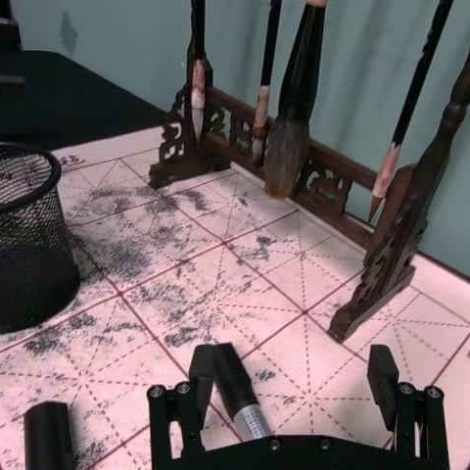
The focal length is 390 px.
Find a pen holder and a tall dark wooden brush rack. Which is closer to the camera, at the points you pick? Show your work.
Pen holder: pixel (7, 236), depth ≈ 21.9 cm
Tall dark wooden brush rack: pixel (395, 244), depth ≈ 26.1 cm
Compare the depths: 21.9 < 26.1
Closer to the camera: pen holder
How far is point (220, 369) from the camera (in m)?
0.236
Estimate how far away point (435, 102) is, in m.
0.338
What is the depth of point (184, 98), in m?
0.383
